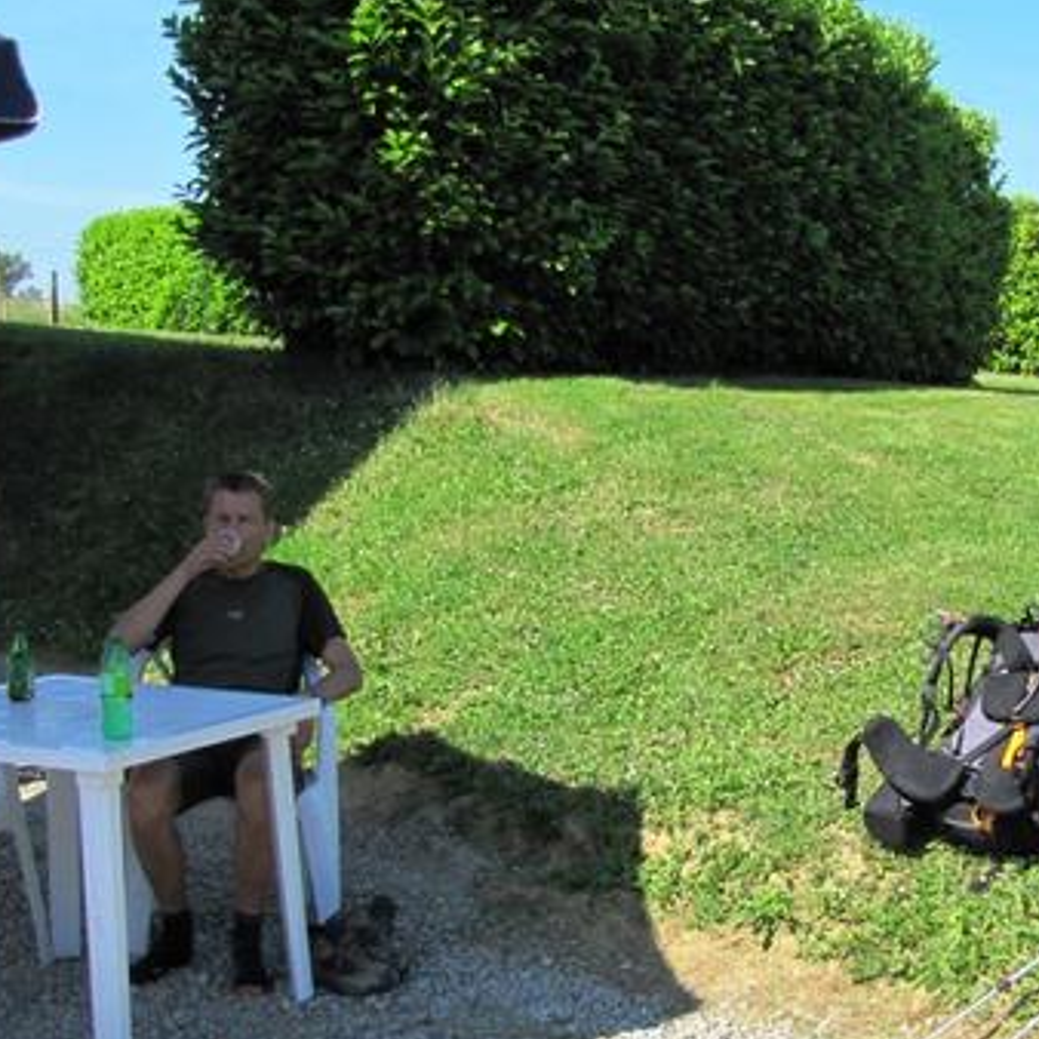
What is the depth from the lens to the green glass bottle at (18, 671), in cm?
432.0
